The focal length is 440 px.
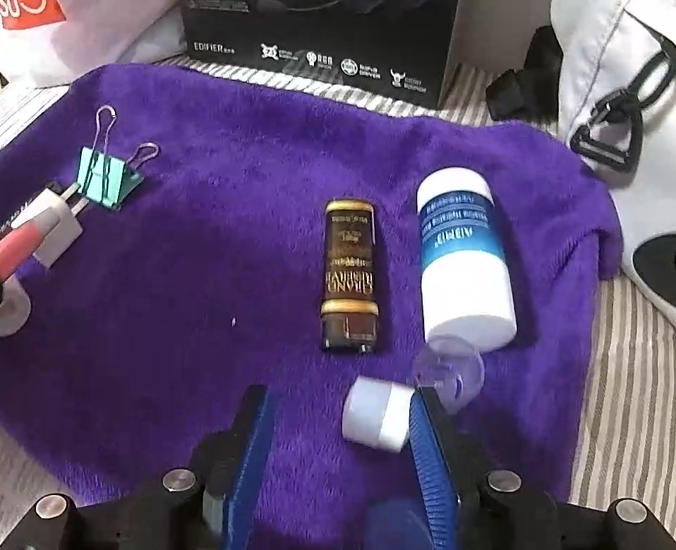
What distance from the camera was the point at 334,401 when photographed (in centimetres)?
16.2

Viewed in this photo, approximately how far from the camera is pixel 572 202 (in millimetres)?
182

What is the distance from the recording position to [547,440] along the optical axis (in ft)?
0.416

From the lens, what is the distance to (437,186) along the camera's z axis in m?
0.184

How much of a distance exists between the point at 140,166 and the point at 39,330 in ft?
0.376

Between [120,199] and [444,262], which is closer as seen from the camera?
[444,262]

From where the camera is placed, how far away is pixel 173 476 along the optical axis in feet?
0.244

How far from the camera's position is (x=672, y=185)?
0.472 ft

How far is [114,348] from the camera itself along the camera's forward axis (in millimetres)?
171

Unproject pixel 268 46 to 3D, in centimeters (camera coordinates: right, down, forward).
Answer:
(-5.1, -16.9, 28.7)

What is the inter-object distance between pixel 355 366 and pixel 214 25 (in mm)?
276

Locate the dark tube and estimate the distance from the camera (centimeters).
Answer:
(348, 275), 18.2 centimeters

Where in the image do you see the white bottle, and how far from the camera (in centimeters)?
(463,263), 15.6 centimeters

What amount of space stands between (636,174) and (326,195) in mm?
154

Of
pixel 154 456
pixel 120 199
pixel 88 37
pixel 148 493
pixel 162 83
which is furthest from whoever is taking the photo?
pixel 88 37

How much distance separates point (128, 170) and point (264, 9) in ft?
0.496

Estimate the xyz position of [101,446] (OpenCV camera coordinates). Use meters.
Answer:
(-0.095, 0.068, 0.146)

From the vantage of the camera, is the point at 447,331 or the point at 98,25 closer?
the point at 447,331

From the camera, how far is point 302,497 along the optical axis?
0.140 metres
